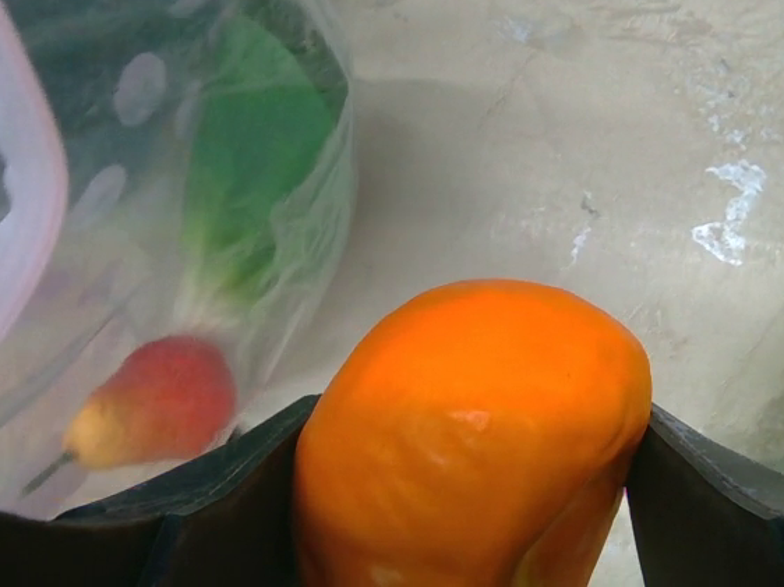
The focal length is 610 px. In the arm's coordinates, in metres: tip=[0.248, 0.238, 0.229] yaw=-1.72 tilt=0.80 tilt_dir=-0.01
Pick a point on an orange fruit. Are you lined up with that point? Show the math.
Orange fruit: pixel (476, 425)
Going straight down, the gripper lands at: (475, 409)
Error right in the picture ≈ 0.009 m
Error up in the picture ≈ 0.008 m (as if seen from straight overhead; perspective puts the point's pixel below the landing spot)
Picture right, in the arm's axes = (cos(yaw), sin(yaw)) = (cos(-1.72), sin(-1.72)) = (-0.149, -0.989)
Picture up, in the arm's axes = (-sin(yaw), cos(yaw)) = (0.989, -0.149)
Move = error right * picture right + error up * picture up = 0.009 * (-0.149, -0.989) + 0.008 * (0.989, -0.149) = (0.007, -0.010) m
New position = tip + move = (0.248, 0.238) + (0.007, -0.010) = (0.255, 0.228) m
Distance to move = sqrt(0.007^2 + (-0.010)^2) = 0.012 m
Lined up (within 0.02 m)? 0.012 < 0.02, so yes
